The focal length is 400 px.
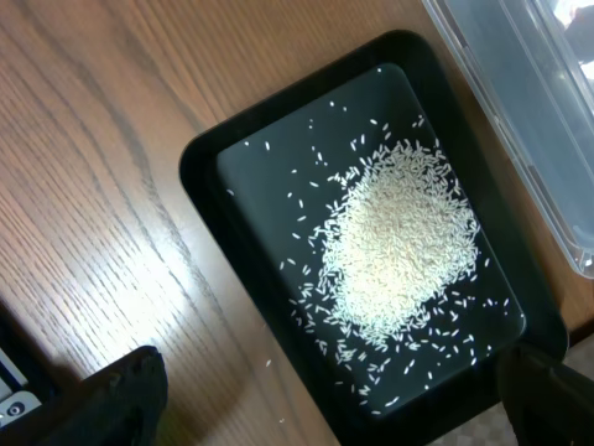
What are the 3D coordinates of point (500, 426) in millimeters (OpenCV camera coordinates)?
(174, 174, 328)

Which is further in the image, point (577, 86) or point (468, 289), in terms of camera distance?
point (468, 289)

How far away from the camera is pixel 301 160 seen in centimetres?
30.1

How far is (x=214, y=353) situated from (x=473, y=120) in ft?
0.888

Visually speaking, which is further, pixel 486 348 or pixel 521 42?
pixel 486 348

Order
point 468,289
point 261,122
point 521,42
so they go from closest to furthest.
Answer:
point 521,42
point 261,122
point 468,289

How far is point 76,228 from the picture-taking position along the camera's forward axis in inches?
12.16

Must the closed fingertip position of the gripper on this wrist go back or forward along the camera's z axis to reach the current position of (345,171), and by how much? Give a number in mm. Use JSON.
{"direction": "forward", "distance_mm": 207}

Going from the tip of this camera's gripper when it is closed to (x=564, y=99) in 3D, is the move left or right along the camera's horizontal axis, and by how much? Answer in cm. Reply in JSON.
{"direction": "right", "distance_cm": 14.9}

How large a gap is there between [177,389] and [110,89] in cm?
23.1

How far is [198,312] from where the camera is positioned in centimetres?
31.7

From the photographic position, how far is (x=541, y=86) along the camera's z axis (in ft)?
0.764

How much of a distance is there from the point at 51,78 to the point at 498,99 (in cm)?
32.5

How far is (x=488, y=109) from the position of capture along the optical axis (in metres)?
0.296

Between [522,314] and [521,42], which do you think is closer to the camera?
[521,42]

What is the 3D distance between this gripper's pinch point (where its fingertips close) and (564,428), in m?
0.049

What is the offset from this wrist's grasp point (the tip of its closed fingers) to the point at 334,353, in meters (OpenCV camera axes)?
(0.024, 0.070, 0.223)

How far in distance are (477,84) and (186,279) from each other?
0.871 feet

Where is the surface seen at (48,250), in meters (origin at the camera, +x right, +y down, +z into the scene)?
(-0.182, 0.021, 0.311)

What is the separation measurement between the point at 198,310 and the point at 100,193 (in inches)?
4.41

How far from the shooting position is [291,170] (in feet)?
0.990

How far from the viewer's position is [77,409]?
0.072 meters

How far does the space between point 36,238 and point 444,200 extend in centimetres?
30.7

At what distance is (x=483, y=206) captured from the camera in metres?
0.300

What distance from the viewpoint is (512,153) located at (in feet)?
0.988

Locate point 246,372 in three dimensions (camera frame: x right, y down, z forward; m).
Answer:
(-0.039, 0.118, 0.322)

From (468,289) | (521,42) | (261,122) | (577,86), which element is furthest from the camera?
(468,289)
